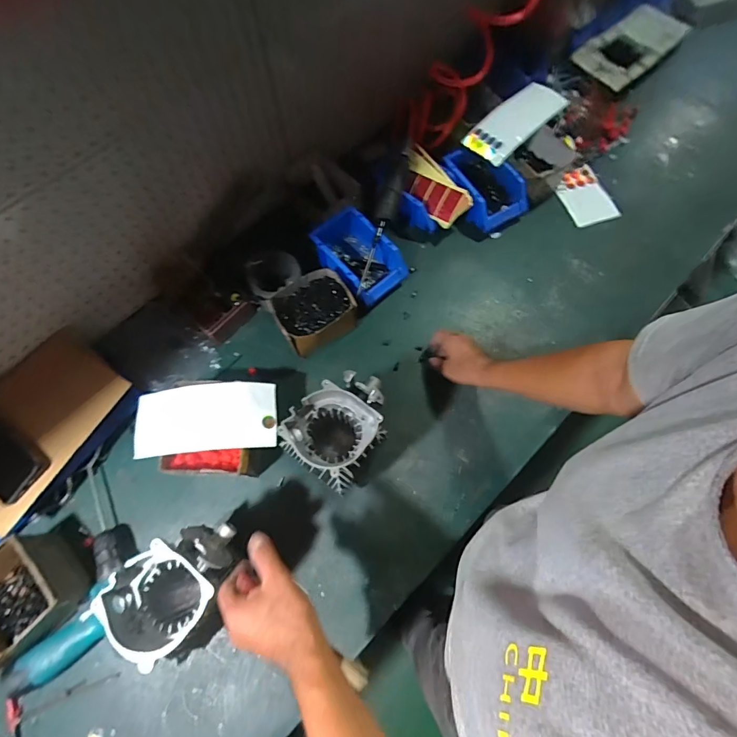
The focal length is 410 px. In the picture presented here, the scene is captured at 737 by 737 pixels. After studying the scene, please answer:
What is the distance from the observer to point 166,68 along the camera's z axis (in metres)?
0.58

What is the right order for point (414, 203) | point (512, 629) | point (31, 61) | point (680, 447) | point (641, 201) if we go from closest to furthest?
point (680, 447), point (512, 629), point (31, 61), point (414, 203), point (641, 201)

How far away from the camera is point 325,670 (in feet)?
1.24

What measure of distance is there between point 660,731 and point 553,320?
0.77 metres

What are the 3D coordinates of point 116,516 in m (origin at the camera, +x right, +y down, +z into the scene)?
(-0.438, 0.256, 0.705)

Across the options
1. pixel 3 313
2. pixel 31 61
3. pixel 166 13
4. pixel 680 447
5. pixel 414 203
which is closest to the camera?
pixel 680 447

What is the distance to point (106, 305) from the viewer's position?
0.77 meters

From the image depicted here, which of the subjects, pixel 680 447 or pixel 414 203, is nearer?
pixel 680 447

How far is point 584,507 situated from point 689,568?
3.05 inches

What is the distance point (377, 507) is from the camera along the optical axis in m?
0.71

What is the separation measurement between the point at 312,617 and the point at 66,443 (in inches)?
20.62

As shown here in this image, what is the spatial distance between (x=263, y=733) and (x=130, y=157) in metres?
0.89

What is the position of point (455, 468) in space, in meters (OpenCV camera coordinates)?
(0.158, 0.181, 0.733)

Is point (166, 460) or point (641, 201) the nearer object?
point (166, 460)

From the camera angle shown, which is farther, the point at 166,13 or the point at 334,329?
the point at 334,329

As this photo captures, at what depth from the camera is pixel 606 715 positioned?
0.17 meters

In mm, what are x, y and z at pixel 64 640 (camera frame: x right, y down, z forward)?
(-462, 413, 617)

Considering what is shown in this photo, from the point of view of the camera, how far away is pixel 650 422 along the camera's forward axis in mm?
273

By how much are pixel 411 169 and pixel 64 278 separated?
0.70 meters

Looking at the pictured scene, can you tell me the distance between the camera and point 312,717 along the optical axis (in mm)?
350

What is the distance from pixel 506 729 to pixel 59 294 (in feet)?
2.71

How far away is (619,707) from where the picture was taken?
0.17 metres

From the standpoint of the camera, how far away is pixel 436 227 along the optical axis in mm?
896
